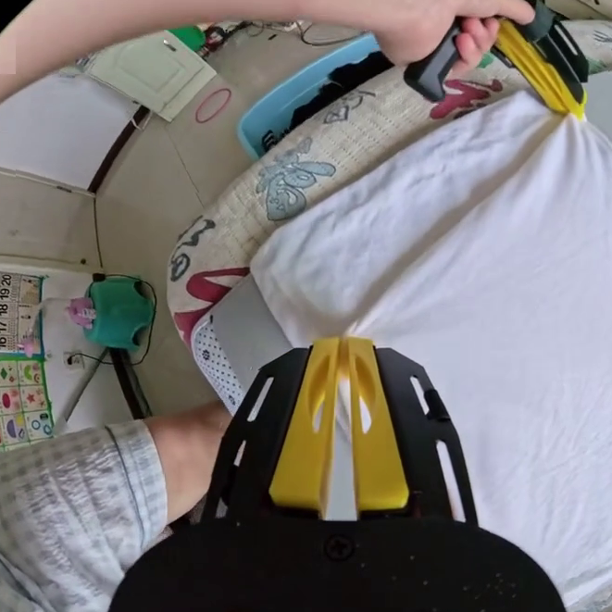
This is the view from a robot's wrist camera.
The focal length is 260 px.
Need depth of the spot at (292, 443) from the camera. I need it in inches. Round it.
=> 3 in.
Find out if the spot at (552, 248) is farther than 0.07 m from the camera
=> Yes.
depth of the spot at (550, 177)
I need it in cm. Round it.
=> 17 cm.
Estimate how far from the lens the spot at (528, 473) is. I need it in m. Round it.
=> 0.15 m.
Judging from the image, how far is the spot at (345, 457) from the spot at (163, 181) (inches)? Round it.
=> 63 in.
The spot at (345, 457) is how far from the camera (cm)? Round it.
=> 22 cm.
